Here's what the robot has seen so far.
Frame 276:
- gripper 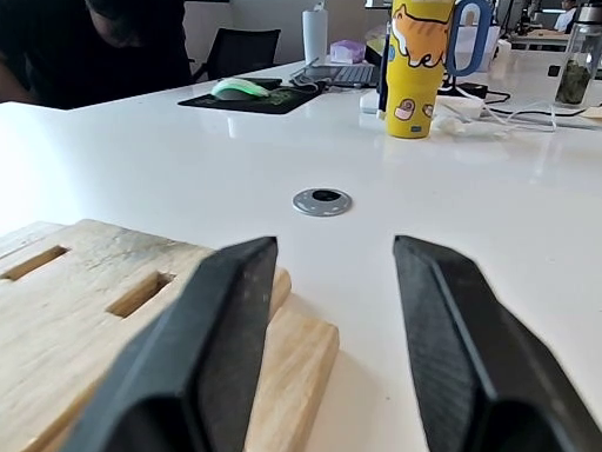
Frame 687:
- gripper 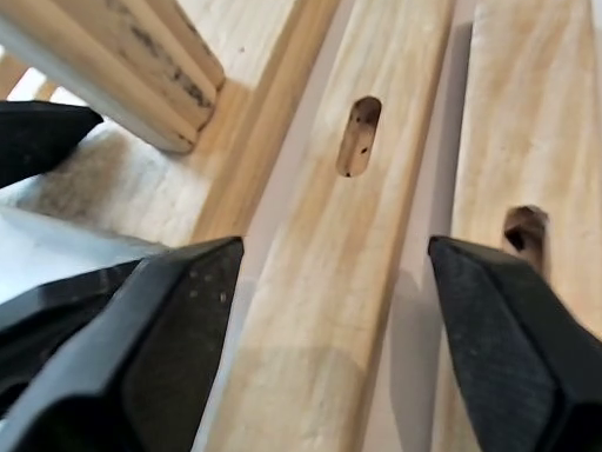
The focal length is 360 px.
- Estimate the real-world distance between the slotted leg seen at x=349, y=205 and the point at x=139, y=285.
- Approximately 6.0 cm.
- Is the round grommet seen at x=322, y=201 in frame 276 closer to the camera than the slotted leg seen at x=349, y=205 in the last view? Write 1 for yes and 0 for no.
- 0
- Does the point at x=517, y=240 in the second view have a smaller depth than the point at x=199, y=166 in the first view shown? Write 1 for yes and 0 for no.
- 1
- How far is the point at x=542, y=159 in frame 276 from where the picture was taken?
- Approximately 43.6 cm.
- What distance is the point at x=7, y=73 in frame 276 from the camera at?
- Approximately 94.1 cm.
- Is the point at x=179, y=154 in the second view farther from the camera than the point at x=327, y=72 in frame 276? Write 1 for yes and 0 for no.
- 0
